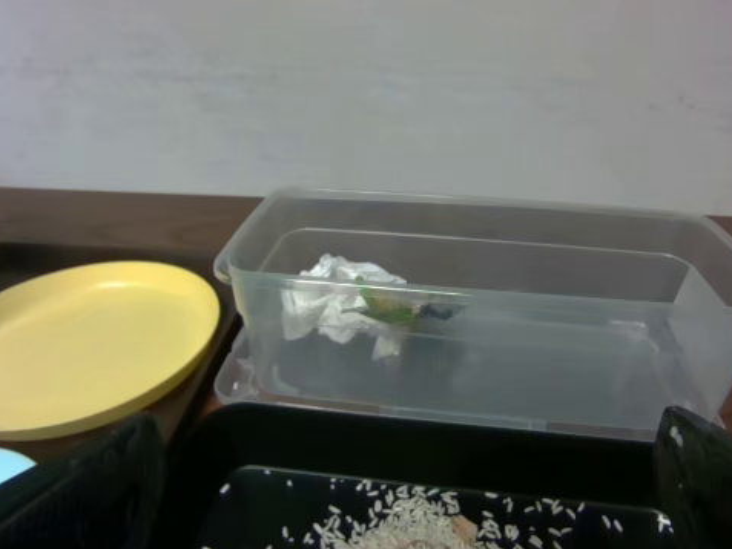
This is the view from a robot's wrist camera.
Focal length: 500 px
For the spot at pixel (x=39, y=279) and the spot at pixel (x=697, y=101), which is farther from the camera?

The spot at pixel (x=697, y=101) is deeper.

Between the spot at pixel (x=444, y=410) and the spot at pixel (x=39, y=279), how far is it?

They're about 34.3 centimeters apart.

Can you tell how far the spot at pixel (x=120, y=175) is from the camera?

About 62.3 centimeters.

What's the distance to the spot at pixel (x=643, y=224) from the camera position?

The spot at pixel (x=643, y=224) sits about 34.3 centimeters away.

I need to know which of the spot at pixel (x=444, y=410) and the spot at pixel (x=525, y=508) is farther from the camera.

The spot at pixel (x=444, y=410) is more distant.

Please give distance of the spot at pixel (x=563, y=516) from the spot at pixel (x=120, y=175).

About 59.9 centimeters apart.

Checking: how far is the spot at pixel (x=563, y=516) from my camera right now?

Estimated at 25.1 centimeters.

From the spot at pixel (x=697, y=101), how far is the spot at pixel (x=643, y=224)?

About 28.6 centimeters apart.

